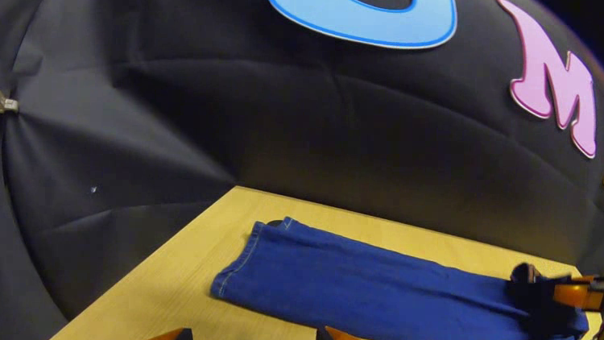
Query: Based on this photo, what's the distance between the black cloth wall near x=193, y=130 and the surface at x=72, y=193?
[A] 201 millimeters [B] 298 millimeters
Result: [B]
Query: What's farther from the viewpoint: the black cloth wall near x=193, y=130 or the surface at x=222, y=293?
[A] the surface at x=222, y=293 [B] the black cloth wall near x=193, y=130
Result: [B]
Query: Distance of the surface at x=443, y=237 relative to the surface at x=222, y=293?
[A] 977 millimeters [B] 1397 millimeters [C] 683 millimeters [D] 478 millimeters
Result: [D]
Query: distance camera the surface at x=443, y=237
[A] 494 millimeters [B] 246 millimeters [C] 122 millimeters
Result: [A]
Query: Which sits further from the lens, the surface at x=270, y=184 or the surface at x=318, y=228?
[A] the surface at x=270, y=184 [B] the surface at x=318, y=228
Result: [A]
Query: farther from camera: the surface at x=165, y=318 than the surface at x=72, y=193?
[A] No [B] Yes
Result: [A]
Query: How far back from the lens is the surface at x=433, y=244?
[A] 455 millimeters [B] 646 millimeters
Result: [A]
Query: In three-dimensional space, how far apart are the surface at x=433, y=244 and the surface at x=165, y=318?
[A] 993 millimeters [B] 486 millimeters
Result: [B]
